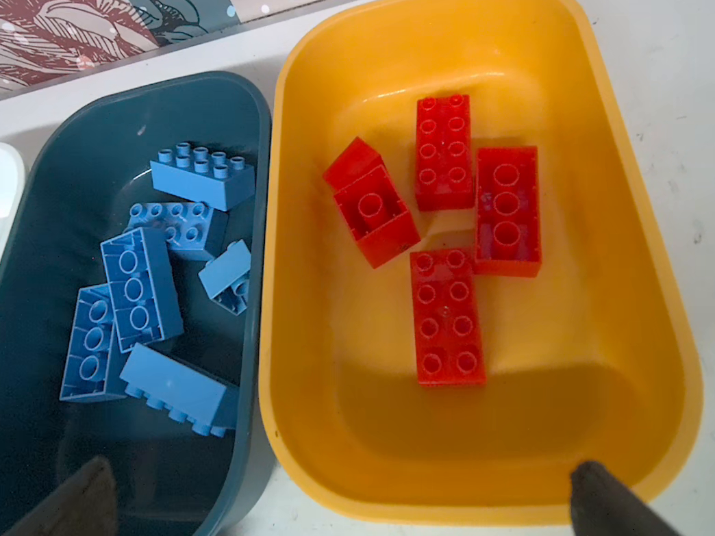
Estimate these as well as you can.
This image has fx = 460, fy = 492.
1. The yellow plastic tub at pixel (392, 448) is how far from the blue lego at pixel (201, 174), in metres?
0.19
2. What length does the yellow plastic tub have, in metres?
0.25
3. What's the camera depth reading for the blue lego at pixel (201, 174), in metres?
0.29
